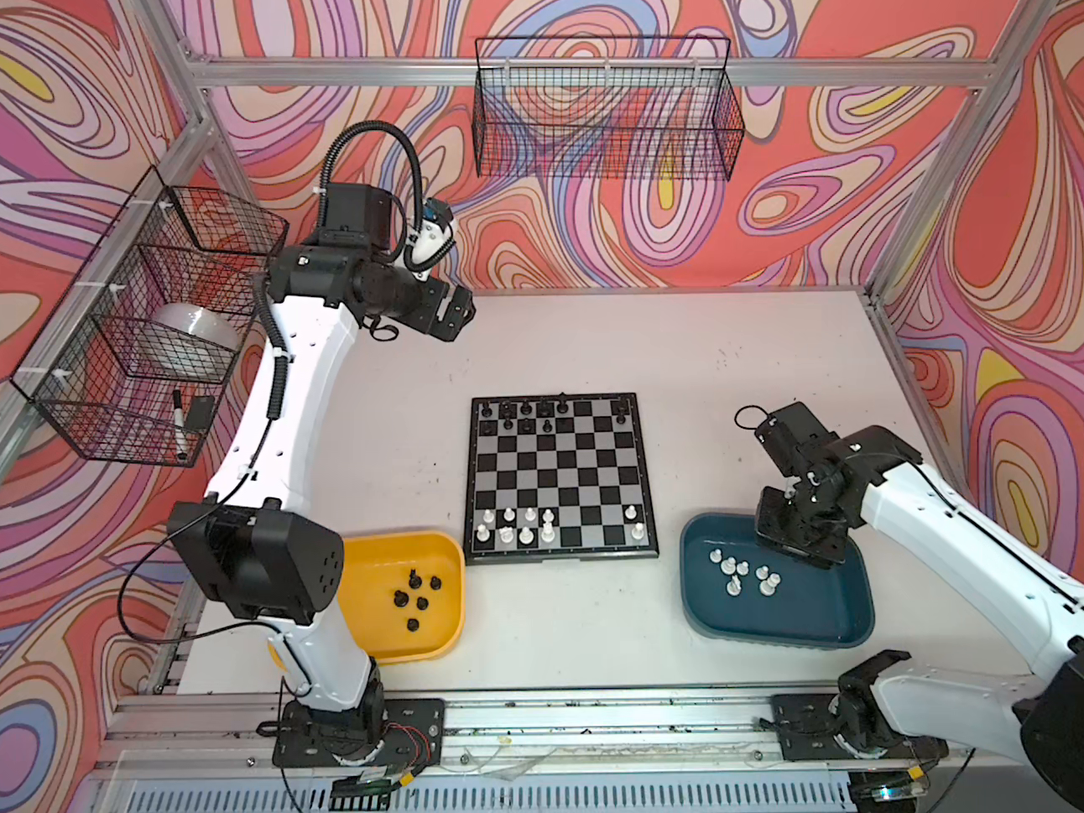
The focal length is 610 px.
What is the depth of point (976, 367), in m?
0.994
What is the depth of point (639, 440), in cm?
100.4
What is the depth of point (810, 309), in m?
1.282
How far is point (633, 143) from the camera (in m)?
1.045
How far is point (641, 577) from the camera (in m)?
0.878
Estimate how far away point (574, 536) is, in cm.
89.7
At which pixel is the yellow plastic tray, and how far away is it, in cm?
(402, 599), 84.2 cm
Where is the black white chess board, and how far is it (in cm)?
(551, 477), 95.6 cm
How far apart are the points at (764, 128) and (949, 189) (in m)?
0.348
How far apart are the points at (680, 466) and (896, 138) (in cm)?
65.8
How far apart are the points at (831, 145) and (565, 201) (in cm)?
46.7
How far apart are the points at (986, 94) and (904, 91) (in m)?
0.113
